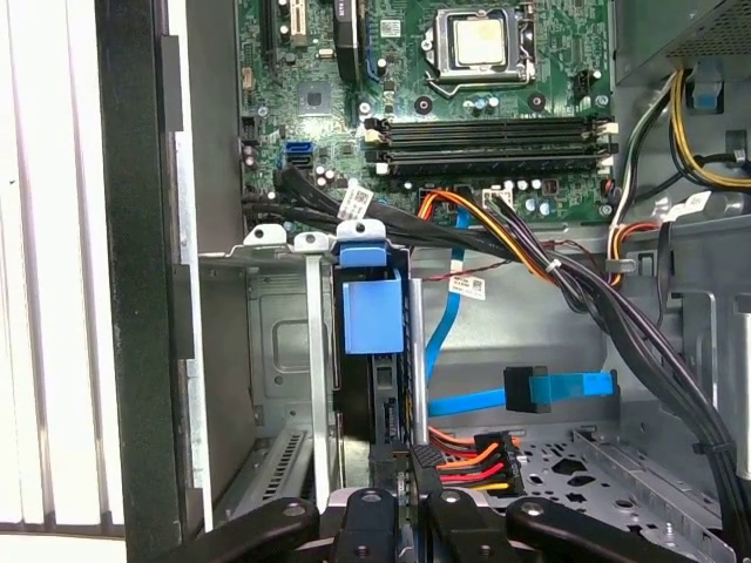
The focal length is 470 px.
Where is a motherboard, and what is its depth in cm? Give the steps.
Pixel: (403, 99)
Endpoints: (242, 112), (610, 112)
Size in pixels = 610 - 242 = 368 px
Real size: about 24.4 cm
Depth = focal length * real size / size in pixels = 470 * 24.4 / 368 = 31.2 cm
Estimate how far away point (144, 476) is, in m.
0.151
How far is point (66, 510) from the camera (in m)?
0.328
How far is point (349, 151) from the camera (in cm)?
30.4
